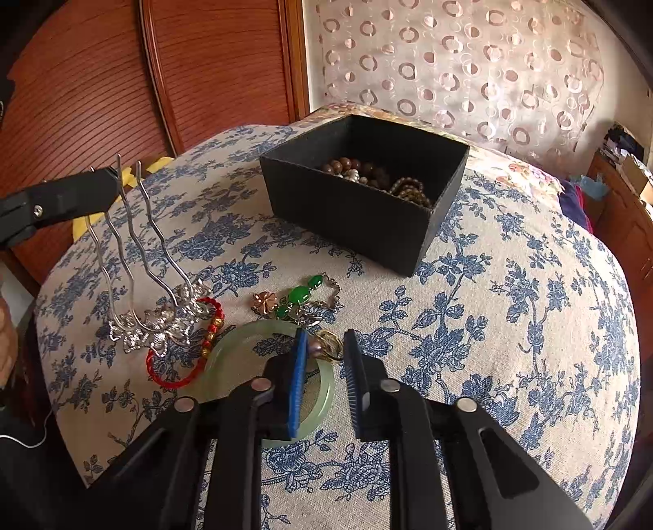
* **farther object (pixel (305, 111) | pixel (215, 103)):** Pixel (305, 111).
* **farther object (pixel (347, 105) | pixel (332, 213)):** Pixel (347, 105).
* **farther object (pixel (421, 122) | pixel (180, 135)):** Pixel (421, 122).
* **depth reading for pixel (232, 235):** 19.6 cm.
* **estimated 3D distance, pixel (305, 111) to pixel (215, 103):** 147.9 cm.
